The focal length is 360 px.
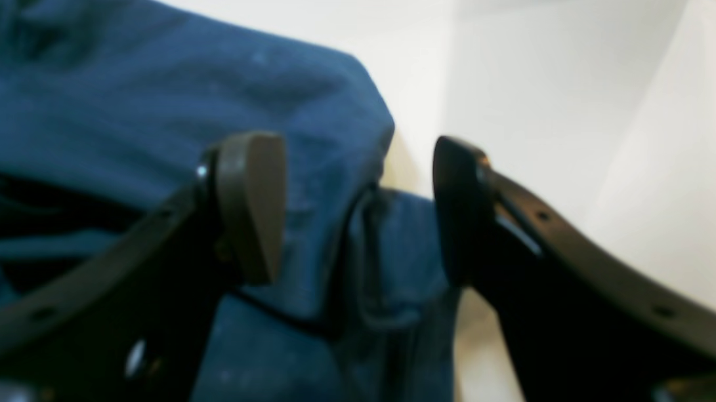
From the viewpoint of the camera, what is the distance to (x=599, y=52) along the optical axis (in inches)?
8.84

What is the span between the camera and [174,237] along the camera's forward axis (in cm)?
7.3

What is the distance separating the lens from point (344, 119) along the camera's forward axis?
0.560 ft

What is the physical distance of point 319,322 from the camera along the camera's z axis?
5.90 inches

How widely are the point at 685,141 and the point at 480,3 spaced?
0.154 m

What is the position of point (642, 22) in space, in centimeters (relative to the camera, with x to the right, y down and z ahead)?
(19.3, -12.1, 23.7)

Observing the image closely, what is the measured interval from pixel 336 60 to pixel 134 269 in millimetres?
147

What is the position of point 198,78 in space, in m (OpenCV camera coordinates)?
(-0.076, -0.059, 0.170)

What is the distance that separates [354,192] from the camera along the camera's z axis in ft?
0.488

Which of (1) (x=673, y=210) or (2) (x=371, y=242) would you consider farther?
(1) (x=673, y=210)

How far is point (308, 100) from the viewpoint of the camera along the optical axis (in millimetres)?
174

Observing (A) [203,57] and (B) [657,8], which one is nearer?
(A) [203,57]

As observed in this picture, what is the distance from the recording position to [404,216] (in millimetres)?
149

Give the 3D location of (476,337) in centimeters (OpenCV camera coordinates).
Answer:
(5.6, 6.4, 17.1)

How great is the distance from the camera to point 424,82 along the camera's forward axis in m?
0.198

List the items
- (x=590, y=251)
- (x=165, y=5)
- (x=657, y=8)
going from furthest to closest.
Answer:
(x=657, y=8) → (x=165, y=5) → (x=590, y=251)

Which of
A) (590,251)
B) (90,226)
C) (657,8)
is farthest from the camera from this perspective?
(657,8)

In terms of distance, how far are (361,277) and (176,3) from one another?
6.73 inches

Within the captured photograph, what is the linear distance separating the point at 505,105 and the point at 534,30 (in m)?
0.061

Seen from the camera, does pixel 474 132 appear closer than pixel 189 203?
No

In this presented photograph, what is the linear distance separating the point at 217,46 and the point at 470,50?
0.140 meters

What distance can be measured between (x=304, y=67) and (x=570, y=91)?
0.159m

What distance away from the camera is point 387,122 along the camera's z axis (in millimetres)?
175
